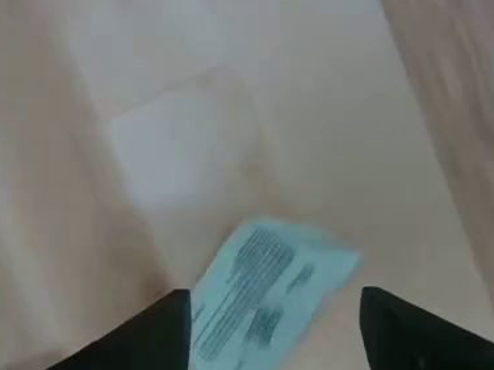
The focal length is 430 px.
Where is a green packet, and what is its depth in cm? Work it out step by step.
Location: (280, 264)
Edge pixels: (212, 262), (301, 332)
Apparent size = √((301 - 212)² + (332 - 262)²) = 113 px
Physical size ≈ 3.3 cm
Distance = focal length · physical size / apparent size = 430 · 3.3 / 113 = 12.6 cm
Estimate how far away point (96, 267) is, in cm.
13.1
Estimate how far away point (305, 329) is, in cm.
12.5
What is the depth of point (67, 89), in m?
0.12
